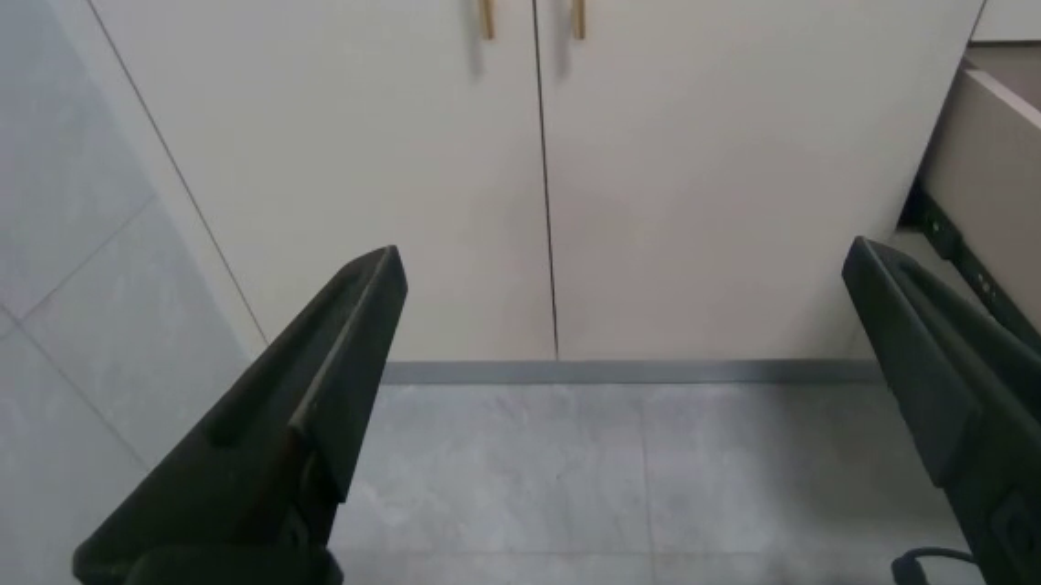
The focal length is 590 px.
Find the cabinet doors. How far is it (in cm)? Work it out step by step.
Pixel: (732, 136)
Opposite edges: (544, 155), (917, 155)
Span in the image = 917 - 544 = 373 px
True span: about 40.9 cm
Distance from the camera = focal length * true span / span in the image = 590 * 40.9 / 373 = 64.7 cm
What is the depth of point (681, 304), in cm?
79.1
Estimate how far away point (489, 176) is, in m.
0.657
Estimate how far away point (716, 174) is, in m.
0.659
